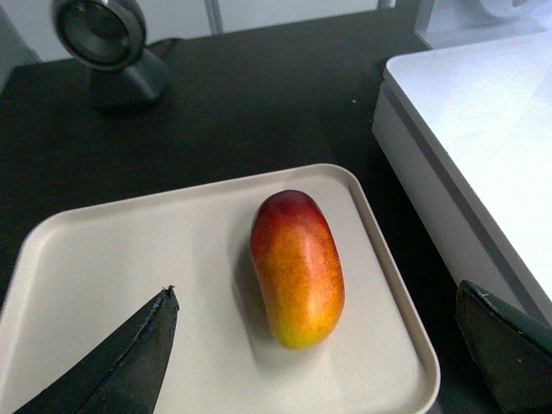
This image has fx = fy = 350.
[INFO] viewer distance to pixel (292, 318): 21.0 cm
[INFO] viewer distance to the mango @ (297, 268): 21.8 cm
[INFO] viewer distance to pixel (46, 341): 25.8 cm
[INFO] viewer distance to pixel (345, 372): 23.1 cm
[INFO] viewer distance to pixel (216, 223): 31.3 cm
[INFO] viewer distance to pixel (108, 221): 32.2 cm
